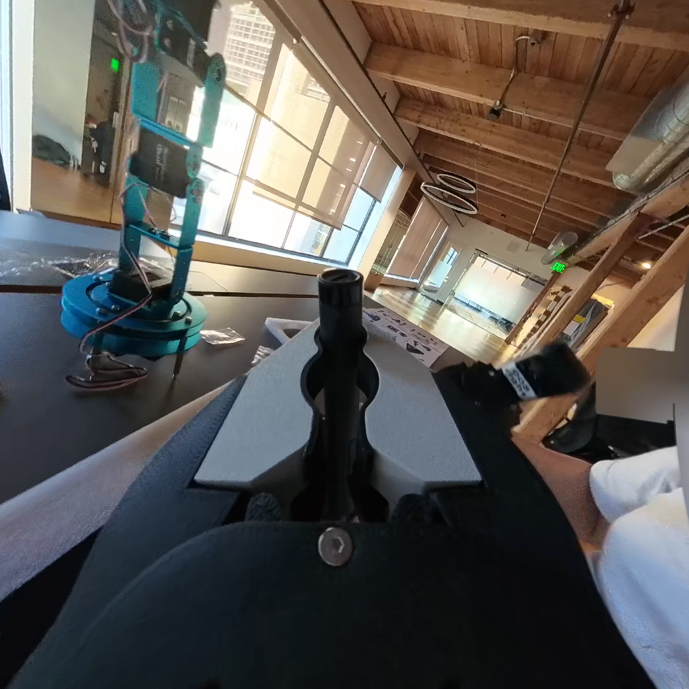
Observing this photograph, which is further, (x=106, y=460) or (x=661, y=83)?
(x=661, y=83)

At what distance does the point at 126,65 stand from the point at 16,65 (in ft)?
2.02

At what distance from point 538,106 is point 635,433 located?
3.42 m

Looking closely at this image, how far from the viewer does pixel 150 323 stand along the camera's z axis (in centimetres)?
27.6

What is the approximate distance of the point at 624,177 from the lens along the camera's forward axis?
112.69 inches

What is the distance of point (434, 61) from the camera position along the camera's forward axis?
11.732 ft

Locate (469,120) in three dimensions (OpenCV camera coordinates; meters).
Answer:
(1.956, -3.496, 4.509)

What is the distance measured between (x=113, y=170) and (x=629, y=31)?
386.7cm

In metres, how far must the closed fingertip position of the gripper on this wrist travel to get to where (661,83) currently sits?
4.35

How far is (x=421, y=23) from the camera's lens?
321.9 cm

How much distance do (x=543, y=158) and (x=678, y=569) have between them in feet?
18.07

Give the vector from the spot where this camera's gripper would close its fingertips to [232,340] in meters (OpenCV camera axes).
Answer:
(-0.175, 0.008, 0.301)

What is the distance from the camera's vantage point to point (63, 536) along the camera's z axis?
0.565 ft

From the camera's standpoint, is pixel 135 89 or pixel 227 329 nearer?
pixel 135 89

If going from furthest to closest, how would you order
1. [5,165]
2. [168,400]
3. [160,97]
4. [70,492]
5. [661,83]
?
[661,83]
[5,165]
[168,400]
[160,97]
[70,492]

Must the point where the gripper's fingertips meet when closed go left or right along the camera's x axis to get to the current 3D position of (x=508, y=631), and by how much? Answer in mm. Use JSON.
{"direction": "right", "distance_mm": 24}

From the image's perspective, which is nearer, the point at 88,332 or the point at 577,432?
the point at 88,332

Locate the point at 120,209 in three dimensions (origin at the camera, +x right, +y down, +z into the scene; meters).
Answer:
(-1.912, -1.148, 2.463)

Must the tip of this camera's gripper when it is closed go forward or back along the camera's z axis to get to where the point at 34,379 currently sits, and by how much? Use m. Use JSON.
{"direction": "forward", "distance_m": 0.103}

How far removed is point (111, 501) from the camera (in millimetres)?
197

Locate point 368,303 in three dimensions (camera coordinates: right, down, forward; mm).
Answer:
(92, -156, 1095)

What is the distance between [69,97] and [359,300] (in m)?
3.09

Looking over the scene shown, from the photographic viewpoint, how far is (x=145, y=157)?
246mm

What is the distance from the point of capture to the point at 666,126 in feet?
6.69

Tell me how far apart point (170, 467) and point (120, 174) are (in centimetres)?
319.8

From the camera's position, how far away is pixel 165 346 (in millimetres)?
284

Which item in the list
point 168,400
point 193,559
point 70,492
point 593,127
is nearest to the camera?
point 193,559
